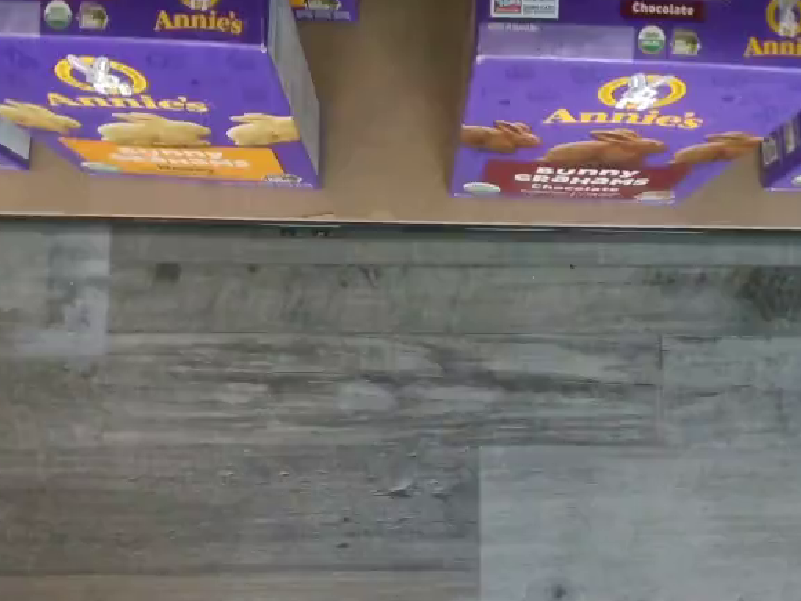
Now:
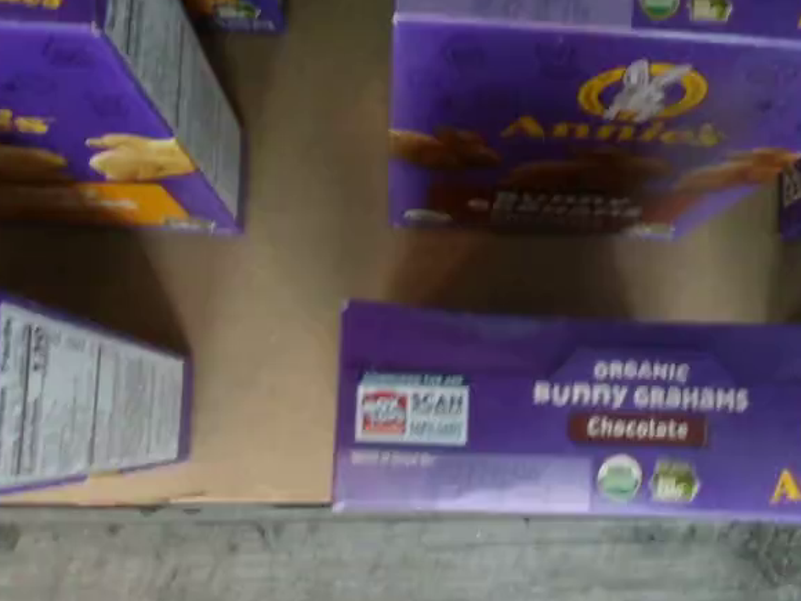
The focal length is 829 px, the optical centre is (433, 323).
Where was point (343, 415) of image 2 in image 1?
[482, 2]
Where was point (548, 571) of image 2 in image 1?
[589, 305]
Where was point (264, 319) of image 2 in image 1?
[375, 84]
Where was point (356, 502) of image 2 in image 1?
[491, 54]
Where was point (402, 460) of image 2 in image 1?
[519, 28]
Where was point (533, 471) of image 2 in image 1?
[599, 35]
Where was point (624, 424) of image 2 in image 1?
[655, 6]
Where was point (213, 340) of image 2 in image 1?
[337, 100]
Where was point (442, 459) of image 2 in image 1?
[543, 27]
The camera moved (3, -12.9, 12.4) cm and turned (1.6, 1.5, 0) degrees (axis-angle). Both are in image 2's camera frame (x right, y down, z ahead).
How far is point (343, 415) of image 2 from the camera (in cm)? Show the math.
Same point in image 1: (482, 2)
Lens distortion: small
Corrected for the turn = (482, 2) rotated by (-1.6, -1.5, 0) degrees = (460, 29)
Shift in y = 29 - 415 = -386 px
Pixels from centre = 29 - 323 = -294 px
Depth = (focal length × move down - pixels from centre × move ahead) / shift = (829 × (-12.9) - (-294) × 12.4) / (-386) = (-10694.1 - (-3645.6)) / (-386) = -7048.5 / (-386) = 18.3 cm
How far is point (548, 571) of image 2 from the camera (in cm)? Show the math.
Same point in image 1: (589, 305)
Lens distortion: small
Corrected for the turn = (589, 305) rotated by (-1.6, -1.5, 0) degrees = (567, 328)
Shift in y = 328 - 571 = -243 px
Pixels from centre = 328 - 323 = 5 px
Depth = (focal length × move down - pixels from centre × move ahead) / shift = (829 × (-12.9) - 5 × 12.4) / (-243) = (-10694.1 - 62) / (-243) = -10756.1 / (-243) = 44.3 cm
